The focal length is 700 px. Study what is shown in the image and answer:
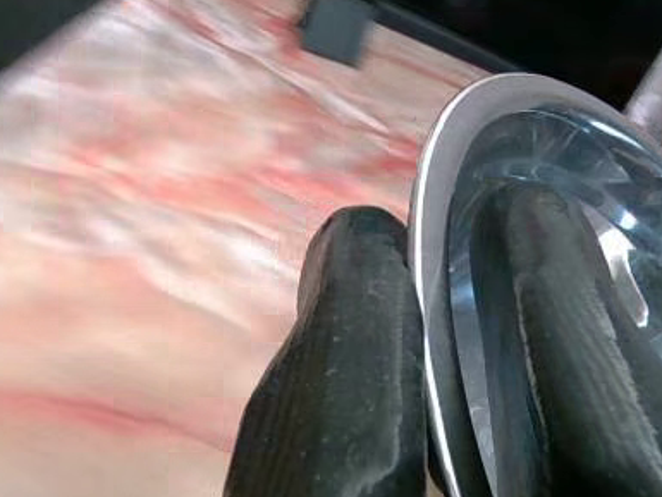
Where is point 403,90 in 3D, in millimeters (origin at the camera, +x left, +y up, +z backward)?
(-73, 160, -694)

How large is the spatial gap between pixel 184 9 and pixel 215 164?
0.926 ft

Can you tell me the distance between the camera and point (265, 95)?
1.769 ft

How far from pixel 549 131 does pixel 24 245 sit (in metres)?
0.237

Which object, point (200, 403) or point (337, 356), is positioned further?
point (200, 403)

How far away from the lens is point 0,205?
0.319 meters

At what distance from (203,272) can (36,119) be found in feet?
0.452

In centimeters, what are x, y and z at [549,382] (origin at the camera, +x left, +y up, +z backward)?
(-1.9, -1.2, -6.1)

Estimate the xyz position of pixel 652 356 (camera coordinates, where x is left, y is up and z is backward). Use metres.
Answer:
(-0.030, -0.010, -0.063)

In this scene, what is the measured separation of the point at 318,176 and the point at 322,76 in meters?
0.205

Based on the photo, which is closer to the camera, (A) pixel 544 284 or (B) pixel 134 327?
(A) pixel 544 284

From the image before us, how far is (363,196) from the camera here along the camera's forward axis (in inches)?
18.09

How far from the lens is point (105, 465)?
23.6 centimetres

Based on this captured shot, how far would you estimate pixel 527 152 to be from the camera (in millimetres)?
144

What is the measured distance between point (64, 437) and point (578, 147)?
185 millimetres

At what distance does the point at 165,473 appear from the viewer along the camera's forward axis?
24.1 cm

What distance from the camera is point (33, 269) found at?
0.969 ft

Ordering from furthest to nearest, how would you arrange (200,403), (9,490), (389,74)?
1. (389,74)
2. (200,403)
3. (9,490)

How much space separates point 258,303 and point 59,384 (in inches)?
3.91

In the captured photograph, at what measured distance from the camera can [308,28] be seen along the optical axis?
2.199ft

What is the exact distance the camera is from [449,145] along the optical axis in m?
0.105

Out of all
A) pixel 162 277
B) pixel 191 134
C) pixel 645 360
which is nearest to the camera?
pixel 645 360
